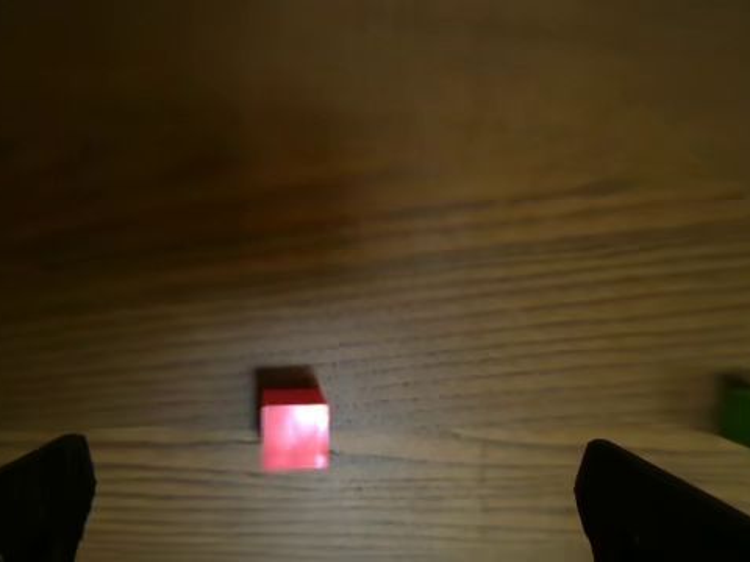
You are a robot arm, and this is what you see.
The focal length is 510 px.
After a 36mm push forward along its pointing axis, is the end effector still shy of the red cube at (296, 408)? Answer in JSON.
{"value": true}
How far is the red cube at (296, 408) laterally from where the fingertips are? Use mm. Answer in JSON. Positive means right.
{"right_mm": -16}
